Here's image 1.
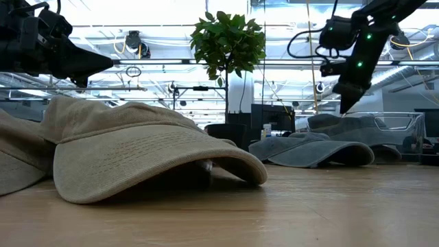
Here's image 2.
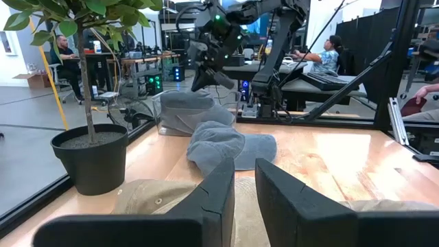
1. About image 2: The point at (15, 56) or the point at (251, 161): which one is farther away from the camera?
The point at (15, 56).
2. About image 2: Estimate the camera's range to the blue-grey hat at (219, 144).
47.0 cm.
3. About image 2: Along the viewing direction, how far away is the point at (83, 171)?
35.7 cm.
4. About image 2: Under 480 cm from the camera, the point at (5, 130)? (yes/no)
Yes.
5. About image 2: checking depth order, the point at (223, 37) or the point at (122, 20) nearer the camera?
The point at (122, 20).
